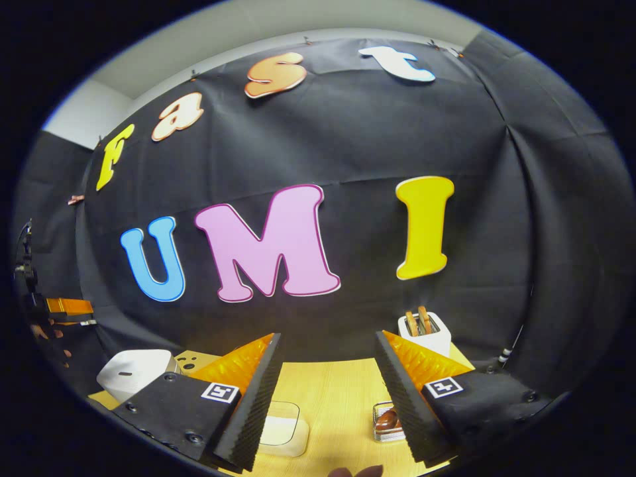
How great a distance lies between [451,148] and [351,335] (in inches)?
26.95

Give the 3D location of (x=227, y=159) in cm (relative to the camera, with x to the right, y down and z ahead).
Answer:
(-23.8, -23.7, 49.2)

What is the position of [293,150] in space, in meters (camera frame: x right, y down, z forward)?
(-0.062, -0.251, 0.488)

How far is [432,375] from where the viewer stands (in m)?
0.07

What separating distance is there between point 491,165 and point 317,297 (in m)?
0.68

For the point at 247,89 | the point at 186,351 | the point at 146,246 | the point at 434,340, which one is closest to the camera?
the point at 434,340

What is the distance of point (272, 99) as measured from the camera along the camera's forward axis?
0.48m

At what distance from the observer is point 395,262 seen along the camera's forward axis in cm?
52.0

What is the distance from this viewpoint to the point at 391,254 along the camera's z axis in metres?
0.52

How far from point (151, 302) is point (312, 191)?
2.410 feet

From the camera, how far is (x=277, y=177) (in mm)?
493

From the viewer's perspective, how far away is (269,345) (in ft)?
0.40

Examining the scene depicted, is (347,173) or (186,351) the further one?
(186,351)

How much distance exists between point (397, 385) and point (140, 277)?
2.748 ft

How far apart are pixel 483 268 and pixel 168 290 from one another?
990 millimetres

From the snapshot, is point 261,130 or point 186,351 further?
point 186,351

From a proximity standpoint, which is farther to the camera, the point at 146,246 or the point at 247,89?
the point at 146,246

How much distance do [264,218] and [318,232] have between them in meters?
0.14

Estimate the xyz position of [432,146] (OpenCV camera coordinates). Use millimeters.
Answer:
(304, -282, 459)

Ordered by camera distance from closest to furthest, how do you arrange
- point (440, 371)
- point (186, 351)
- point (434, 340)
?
point (440, 371) < point (434, 340) < point (186, 351)

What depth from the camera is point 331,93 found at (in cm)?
46.5

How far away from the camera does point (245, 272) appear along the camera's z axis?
0.52 metres

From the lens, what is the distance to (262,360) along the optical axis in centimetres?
10.0
